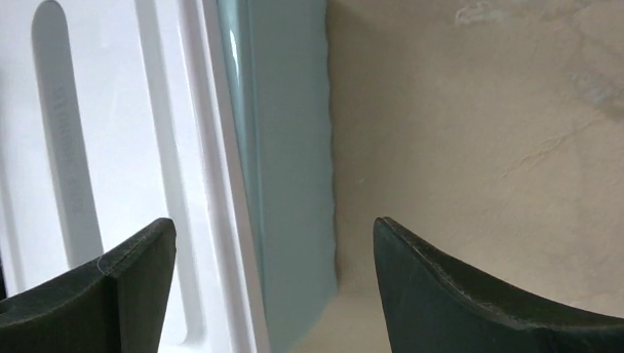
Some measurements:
Question: Can you estimate how far point (193, 89) is from point (613, 171) (cm)?
Answer: Somewhere around 23.5 cm.

Question: Say the depth of point (188, 345). [cm]
Answer: I'd estimate 21.4 cm.

Question: Which sits in front relative to the camera, point (351, 66) or point (193, 89)?
Answer: Point (193, 89), it seems.

Question: Tell me whether point (613, 171) is closer to the camera than point (174, 124). Write 1 for yes and 0 for no.
Answer: 0

